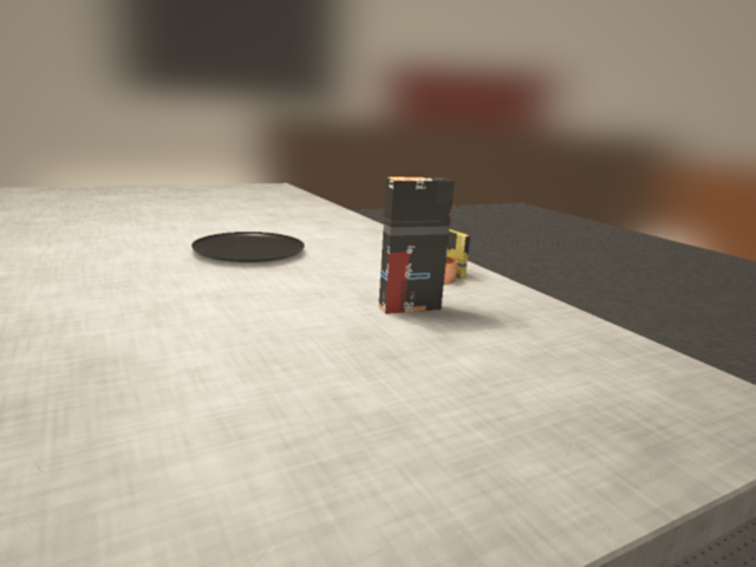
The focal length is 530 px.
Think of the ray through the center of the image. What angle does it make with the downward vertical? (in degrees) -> ~72 deg
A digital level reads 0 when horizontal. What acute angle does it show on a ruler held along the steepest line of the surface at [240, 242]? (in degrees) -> ~2 deg
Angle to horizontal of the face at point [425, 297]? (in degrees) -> ~90 deg
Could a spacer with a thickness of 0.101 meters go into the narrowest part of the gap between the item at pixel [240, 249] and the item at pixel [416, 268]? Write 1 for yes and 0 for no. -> 1
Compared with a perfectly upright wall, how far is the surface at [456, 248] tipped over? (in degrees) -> ~0 deg
